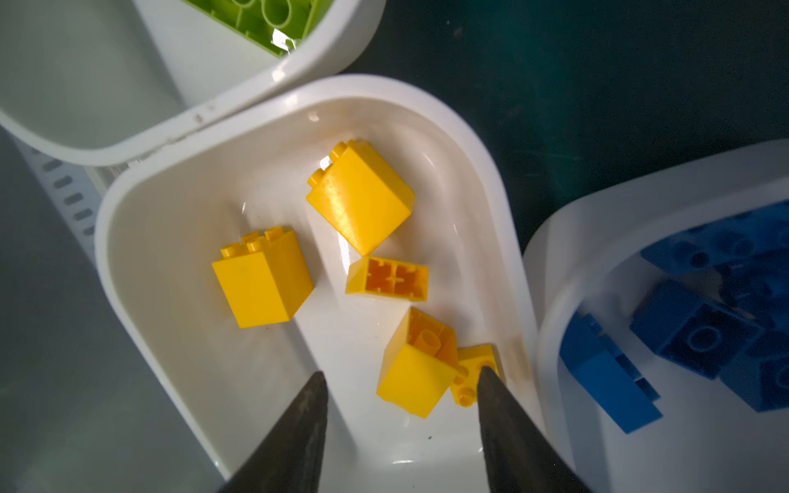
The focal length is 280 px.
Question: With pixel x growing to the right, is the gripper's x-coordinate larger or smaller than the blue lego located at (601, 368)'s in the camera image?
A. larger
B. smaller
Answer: B

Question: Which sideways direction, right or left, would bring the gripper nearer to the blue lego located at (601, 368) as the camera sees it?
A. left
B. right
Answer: B

